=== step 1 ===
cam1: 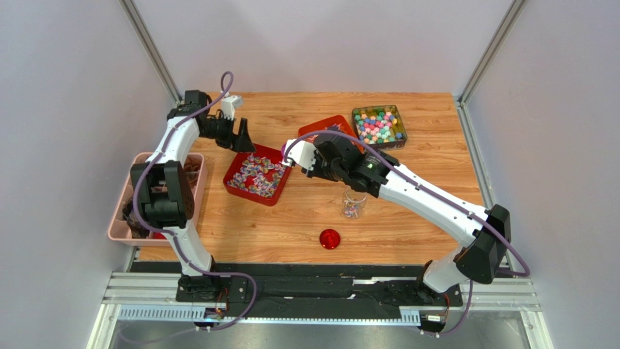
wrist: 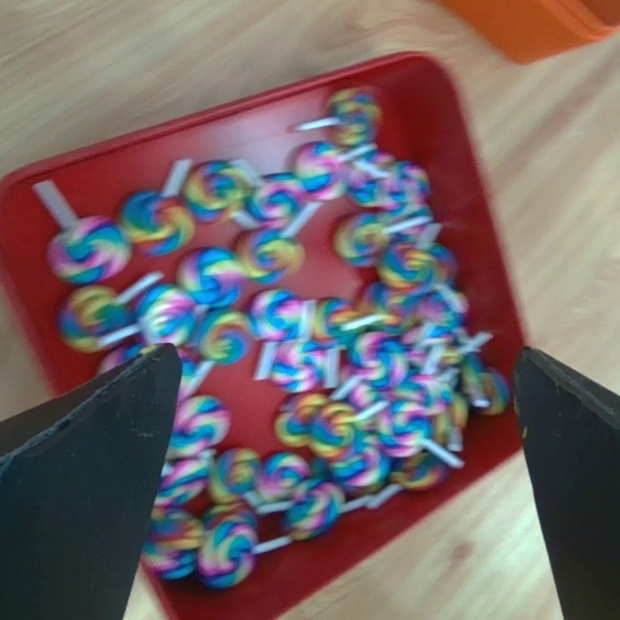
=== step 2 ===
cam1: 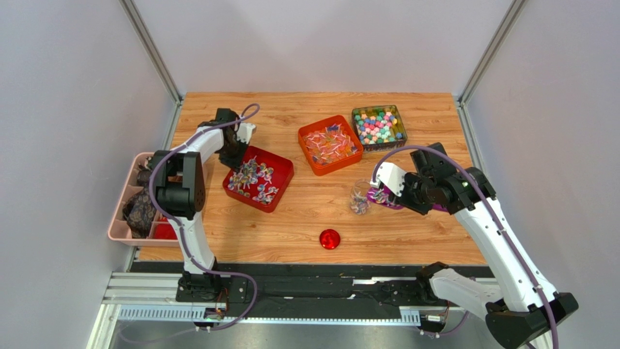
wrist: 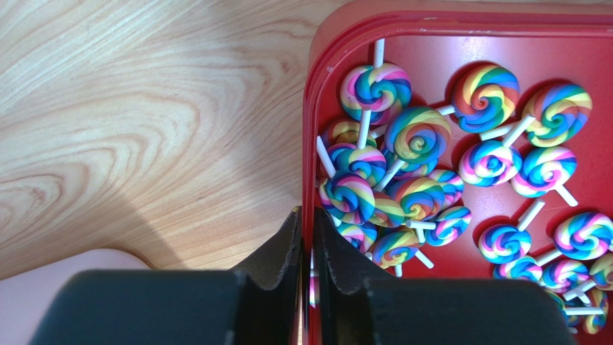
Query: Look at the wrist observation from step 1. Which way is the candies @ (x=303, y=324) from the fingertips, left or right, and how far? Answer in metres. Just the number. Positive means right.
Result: -0.021
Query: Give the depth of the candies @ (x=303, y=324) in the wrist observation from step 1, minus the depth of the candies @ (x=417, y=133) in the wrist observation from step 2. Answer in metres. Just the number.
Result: 0.150
